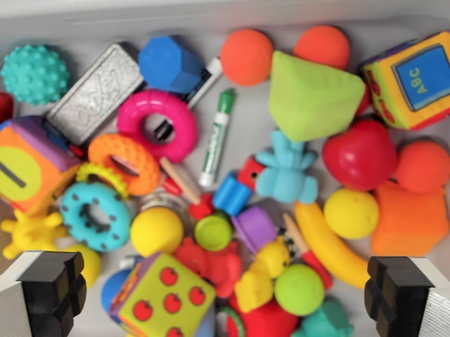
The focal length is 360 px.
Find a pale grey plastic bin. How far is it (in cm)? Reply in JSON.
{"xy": [211, 17], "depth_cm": 35.1}
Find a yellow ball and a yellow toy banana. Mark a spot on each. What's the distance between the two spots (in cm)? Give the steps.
Yellow ball: at (156, 230), depth ≈ 41.8 cm
Yellow toy banana: at (327, 246), depth ≈ 44.0 cm
Offset across the image ≈ 20.7 cm
Depth offset = 44.0 - 41.8 = 2.2 cm
Total distance = √(offset across the image² + depth offset²) = √(20.7² + 2.2²) = 20.8 cm
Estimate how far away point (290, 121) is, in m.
0.379
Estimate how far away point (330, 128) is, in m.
0.391
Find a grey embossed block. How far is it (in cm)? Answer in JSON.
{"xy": [95, 91], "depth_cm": 41.2}
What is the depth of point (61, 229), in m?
0.472
